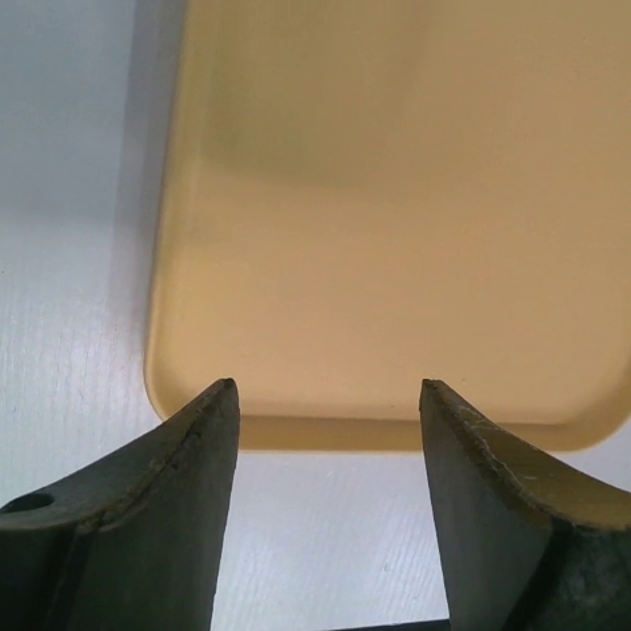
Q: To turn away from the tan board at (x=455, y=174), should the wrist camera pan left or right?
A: Left
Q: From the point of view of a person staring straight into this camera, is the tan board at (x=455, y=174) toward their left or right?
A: Left
